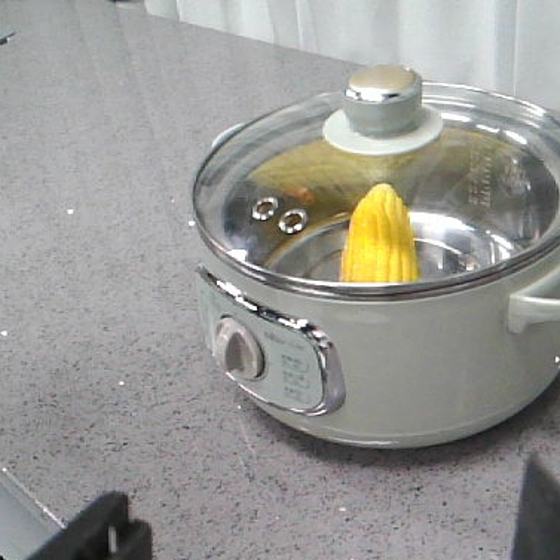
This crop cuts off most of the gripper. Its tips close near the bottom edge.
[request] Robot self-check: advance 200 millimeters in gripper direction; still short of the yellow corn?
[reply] yes
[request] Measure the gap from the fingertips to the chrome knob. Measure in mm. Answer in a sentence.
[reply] The Euclidean distance from the gripper fingertips to the chrome knob is 334 millimeters.
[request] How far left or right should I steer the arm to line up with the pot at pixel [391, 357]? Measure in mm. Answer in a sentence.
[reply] The lateral shift required before the jaws line up with the pot is 36 millimeters to the right.
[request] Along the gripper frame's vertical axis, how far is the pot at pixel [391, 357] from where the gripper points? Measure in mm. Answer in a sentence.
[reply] In the gripper frame, the vertical correction needed to align with the pot at pixel [391, 357] is 72 millimeters down.
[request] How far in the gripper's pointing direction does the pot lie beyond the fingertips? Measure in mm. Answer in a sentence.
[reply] Only counting the approach direction, the pot is forward of the fingertip plane by 257 millimeters.
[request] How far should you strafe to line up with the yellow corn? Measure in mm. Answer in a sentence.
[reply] To line the gripper up with the yellow corn, it needs to move 37 millimeters to the right.
